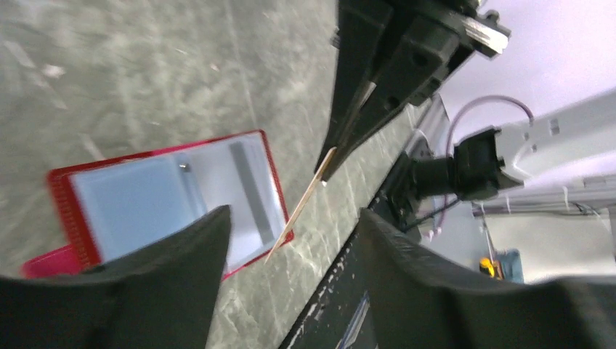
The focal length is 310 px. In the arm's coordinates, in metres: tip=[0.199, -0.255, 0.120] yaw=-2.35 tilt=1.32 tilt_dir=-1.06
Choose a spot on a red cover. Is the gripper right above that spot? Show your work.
Red cover: pixel (57, 262)
Spot straight below the gripper: (183, 231)
Offset right in the image ≈ -0.068 m
Offset up in the image ≈ -0.024 m
Image right, in the arm's axes = (cos(yaw), sin(yaw)) = (cos(-2.35), sin(-2.35)) = (-0.703, -0.711)
Image up, in the arm's axes = (-sin(yaw), cos(yaw)) = (0.711, -0.703)
Move = offset right × image right + offset up × image up = -0.068 × (-0.703, -0.711) + (-0.024) × (0.711, -0.703) = (0.031, 0.065) m
Target = tip + move = (0.199, -0.255) + (0.031, 0.065) = (0.230, -0.190) m
Distance to move = √(0.031² + 0.065²) = 0.072 m
Lined up (within 0.02 m)? 0.072 ≥ 0.02, so no
